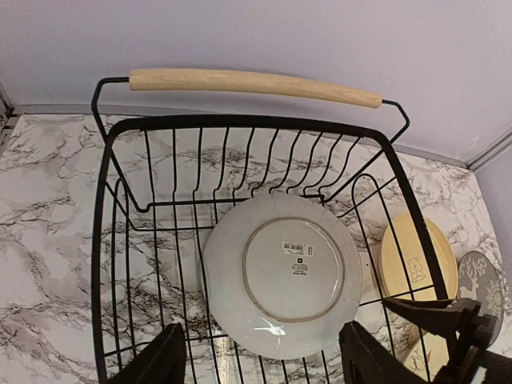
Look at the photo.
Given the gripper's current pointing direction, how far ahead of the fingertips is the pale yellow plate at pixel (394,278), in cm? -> About 23.9 centimetres
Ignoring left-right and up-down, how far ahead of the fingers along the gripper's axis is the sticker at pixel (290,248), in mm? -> About 201 millimetres
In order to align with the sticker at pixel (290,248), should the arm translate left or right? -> Right
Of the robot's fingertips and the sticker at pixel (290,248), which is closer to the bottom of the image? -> The robot's fingertips
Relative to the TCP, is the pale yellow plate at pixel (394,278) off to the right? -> Yes
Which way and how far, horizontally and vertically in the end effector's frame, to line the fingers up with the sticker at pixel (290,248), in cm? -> Right: 3.3 centimetres / down: 9.7 centimetres
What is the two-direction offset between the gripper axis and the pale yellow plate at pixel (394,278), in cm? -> Right: 21.2 centimetres / down: 18.9 centimetres
